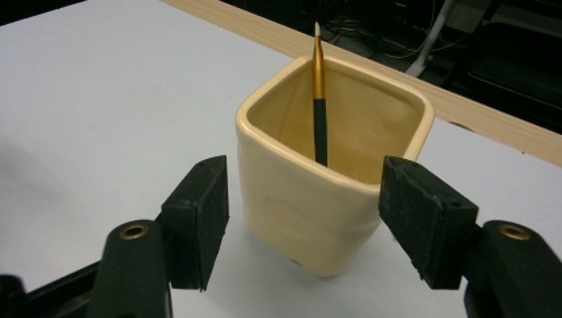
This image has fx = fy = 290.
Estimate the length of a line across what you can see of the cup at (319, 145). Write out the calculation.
Real size ≈ 12.3 cm
Edges: (266, 241), (363, 69)
Size in the image = √((363 - 266)² + (241 - 69)²) = 197 px
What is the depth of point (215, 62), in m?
0.357
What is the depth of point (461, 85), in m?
0.861
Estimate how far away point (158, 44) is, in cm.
37.5
